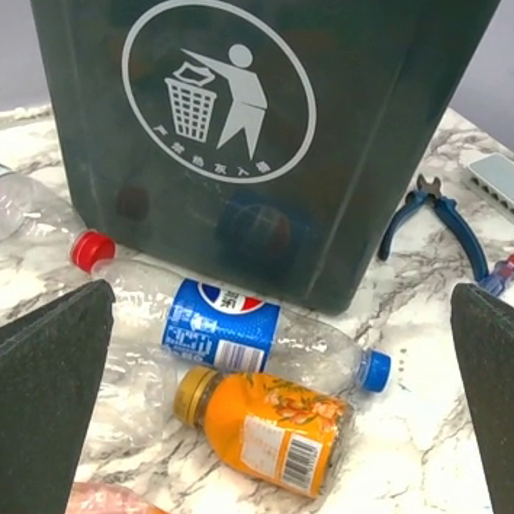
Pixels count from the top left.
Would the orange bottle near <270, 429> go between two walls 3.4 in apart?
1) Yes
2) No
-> 1
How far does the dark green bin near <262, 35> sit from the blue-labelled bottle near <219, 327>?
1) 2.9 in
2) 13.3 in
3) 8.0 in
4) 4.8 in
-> 3
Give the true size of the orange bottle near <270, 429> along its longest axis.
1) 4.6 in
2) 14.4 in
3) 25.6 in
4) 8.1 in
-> 1
